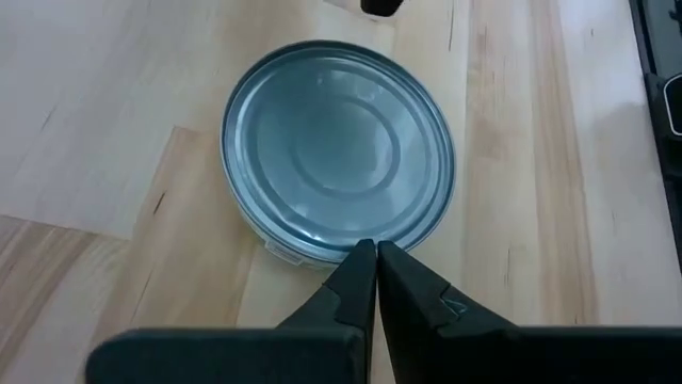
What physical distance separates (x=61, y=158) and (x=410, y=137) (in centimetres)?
12.5

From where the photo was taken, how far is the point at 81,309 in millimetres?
111

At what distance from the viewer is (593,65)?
8.76 inches

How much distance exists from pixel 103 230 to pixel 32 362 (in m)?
0.042

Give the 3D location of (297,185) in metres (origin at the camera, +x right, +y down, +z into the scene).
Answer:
(-0.015, -0.003, 0.111)

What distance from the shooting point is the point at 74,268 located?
0.113 m

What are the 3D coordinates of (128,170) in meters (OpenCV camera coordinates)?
(-0.080, -0.009, 0.127)

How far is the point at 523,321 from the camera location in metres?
0.155

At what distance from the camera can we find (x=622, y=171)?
7.95 inches

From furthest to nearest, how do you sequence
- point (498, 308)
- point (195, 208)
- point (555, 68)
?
point (555, 68) > point (498, 308) > point (195, 208)

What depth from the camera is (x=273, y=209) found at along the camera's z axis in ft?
0.352

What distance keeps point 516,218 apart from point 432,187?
0.076 meters

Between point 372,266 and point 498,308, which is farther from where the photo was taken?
point 498,308

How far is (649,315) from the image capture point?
17.7 centimetres

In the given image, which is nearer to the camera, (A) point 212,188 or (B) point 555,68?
(A) point 212,188

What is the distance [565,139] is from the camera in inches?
7.72

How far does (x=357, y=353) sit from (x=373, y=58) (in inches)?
4.43

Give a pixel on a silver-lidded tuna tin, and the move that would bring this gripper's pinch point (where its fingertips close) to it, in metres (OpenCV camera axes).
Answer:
[339,160], offset (-0.012, -0.031, 0.007)
